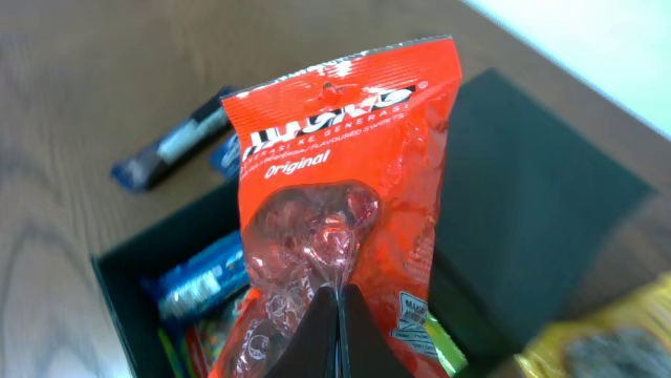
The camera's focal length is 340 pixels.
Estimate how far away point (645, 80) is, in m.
0.344
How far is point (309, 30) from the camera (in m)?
0.430
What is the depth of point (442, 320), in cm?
24.6
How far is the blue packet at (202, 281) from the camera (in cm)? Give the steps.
Real span ~ 3.9 cm
Edge pixels: (190, 258), (215, 305)
Apparent span = sqrt((215 - 190)**2 + (305 - 258)**2) = 53 px
Depth = focal length * real span / apparent span = 340 * 3.9 / 53 = 25.0 cm
